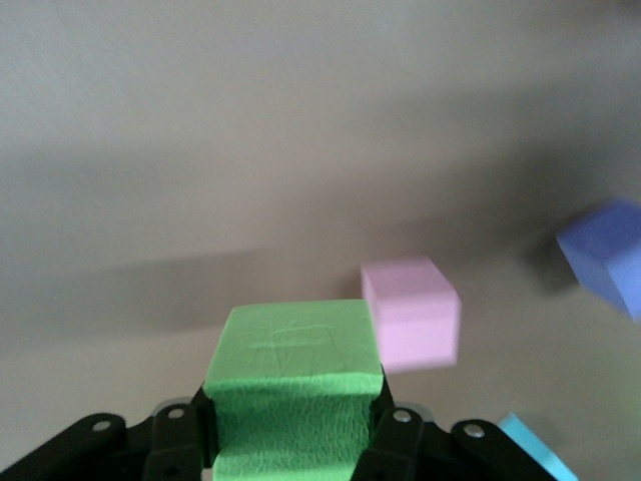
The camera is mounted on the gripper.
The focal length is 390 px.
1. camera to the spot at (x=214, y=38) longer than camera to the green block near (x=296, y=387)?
Yes.
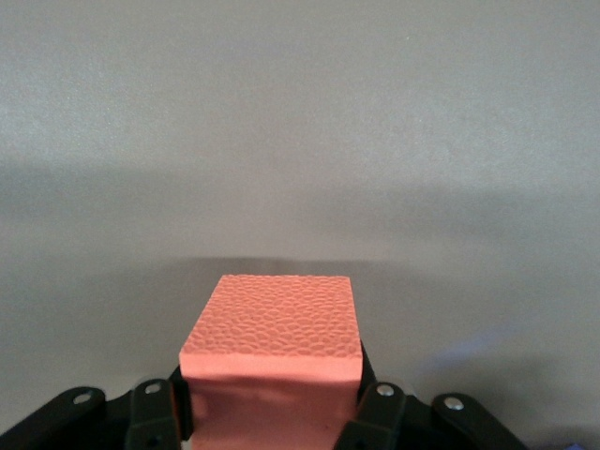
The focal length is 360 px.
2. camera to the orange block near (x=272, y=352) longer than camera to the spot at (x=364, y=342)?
No.
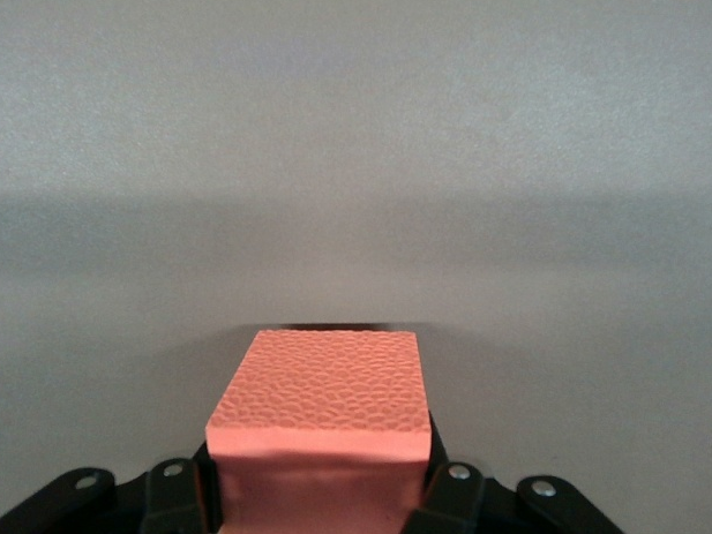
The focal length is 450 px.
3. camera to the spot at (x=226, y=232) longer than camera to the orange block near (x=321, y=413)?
Yes.
